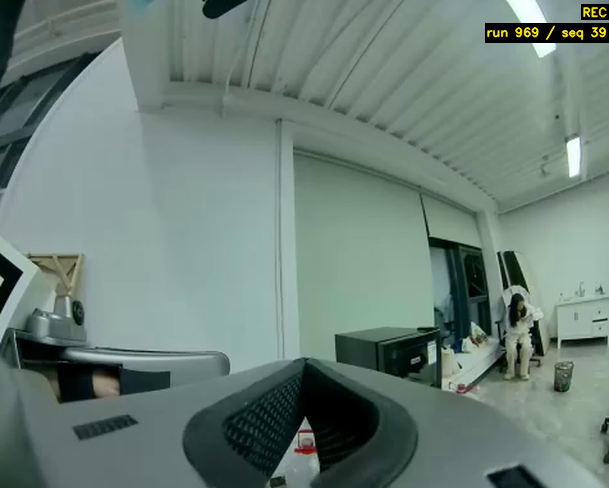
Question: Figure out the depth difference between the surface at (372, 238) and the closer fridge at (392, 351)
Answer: 112 cm

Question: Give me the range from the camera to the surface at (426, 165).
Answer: 216 cm

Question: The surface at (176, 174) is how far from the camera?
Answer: 114 cm

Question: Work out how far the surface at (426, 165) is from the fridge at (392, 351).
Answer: 240 cm

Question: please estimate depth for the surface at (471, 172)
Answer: 238 cm

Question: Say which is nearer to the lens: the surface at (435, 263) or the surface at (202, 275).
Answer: The surface at (202, 275)

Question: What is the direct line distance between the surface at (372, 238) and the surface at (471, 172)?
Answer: 230 cm

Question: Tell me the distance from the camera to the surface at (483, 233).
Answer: 279 cm

